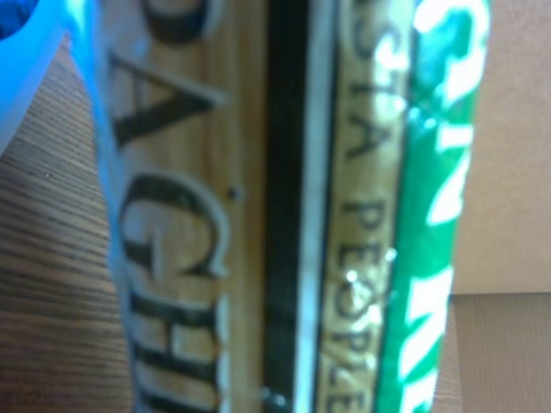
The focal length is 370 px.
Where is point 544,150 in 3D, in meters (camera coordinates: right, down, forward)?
(0.220, -0.045, 0.299)

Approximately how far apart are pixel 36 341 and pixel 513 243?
464 mm

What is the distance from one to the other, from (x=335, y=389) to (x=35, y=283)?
11.3 centimetres

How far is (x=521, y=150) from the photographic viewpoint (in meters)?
0.30

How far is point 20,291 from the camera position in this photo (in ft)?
0.41

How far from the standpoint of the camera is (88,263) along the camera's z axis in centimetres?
14.4

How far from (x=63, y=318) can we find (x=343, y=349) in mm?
114

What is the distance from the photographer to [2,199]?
0.405ft

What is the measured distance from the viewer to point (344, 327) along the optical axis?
6.2 centimetres

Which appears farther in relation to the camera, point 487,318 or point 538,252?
point 487,318

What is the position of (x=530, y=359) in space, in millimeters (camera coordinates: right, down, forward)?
(352, 211, 505)

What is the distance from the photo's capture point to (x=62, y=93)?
14.4cm

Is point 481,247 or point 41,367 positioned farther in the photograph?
point 481,247

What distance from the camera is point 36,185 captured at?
0.434ft

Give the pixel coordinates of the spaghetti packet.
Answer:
(282, 207)

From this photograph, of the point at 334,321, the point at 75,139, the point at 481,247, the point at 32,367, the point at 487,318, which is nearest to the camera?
the point at 334,321

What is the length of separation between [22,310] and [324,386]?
110mm

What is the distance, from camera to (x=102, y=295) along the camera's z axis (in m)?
0.15
